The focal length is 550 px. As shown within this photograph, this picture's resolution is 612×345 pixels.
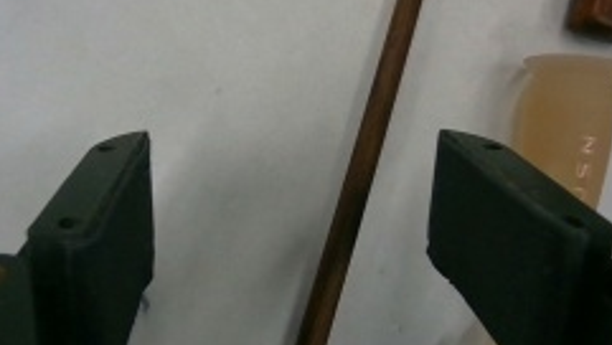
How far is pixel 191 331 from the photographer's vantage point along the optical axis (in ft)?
0.417

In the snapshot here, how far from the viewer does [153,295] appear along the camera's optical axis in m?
0.126

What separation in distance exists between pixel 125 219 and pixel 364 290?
7.0 cm

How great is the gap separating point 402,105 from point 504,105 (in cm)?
2.4

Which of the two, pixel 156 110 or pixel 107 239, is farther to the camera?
pixel 156 110

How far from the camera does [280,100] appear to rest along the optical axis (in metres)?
0.128

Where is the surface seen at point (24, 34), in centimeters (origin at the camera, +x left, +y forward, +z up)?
(6.5, 11.9, 3.2)

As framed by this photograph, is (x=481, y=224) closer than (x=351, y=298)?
Yes

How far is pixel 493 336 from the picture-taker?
87mm

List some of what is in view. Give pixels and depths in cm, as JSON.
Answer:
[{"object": "thin brown chopstick", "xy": [369, 120], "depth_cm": 13.0}, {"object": "translucent spoon", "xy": [567, 133], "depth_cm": 12.2}]

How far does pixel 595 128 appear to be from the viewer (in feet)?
0.396

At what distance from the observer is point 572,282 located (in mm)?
72

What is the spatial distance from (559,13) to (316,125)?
65 mm

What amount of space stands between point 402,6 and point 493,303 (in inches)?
2.86

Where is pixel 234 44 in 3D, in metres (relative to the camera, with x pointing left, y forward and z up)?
(0.017, 0.126, 0.030)

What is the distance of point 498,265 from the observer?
8.4cm

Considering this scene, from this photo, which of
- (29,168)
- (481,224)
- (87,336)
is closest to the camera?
(87,336)

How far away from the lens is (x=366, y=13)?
0.425 ft
